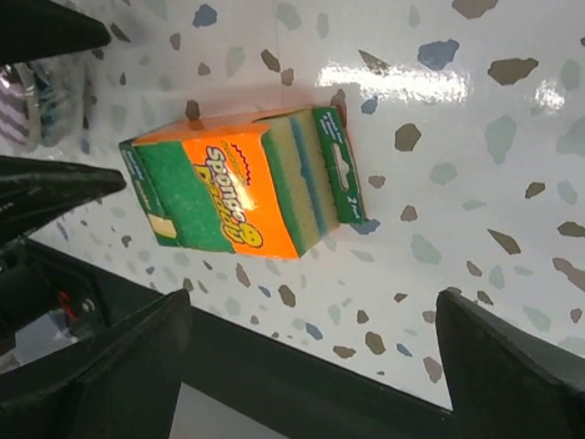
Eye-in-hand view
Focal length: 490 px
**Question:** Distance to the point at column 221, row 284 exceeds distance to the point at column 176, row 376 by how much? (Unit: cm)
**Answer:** approx. 25.9 cm

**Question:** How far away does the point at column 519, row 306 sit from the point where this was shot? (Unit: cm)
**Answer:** approx. 24.5 cm

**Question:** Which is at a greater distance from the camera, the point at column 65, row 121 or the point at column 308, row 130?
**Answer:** the point at column 65, row 121

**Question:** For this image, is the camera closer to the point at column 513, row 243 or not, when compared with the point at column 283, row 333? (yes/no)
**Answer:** yes

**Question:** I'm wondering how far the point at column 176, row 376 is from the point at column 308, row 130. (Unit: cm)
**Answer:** approx. 15.9 cm

